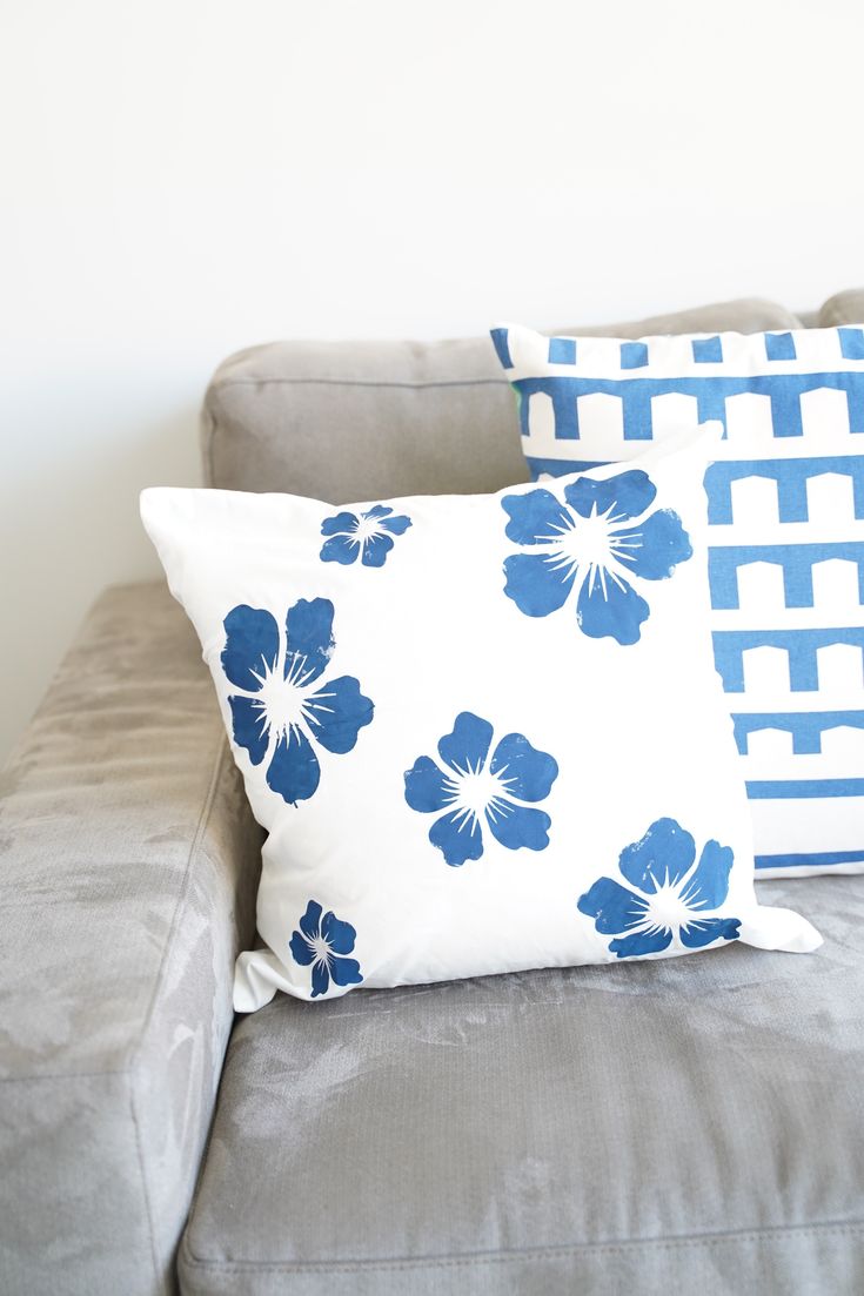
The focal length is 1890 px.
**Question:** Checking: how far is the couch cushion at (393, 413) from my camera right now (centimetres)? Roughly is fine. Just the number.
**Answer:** 172

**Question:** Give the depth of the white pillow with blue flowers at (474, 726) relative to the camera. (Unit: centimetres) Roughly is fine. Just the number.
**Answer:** 141

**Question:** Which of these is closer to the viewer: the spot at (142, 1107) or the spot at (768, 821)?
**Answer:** spot at (142, 1107)

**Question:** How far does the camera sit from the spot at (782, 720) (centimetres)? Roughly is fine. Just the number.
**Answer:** 152

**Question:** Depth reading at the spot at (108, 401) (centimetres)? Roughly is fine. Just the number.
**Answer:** 199

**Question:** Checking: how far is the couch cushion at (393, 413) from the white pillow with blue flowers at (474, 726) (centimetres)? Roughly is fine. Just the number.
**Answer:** 42

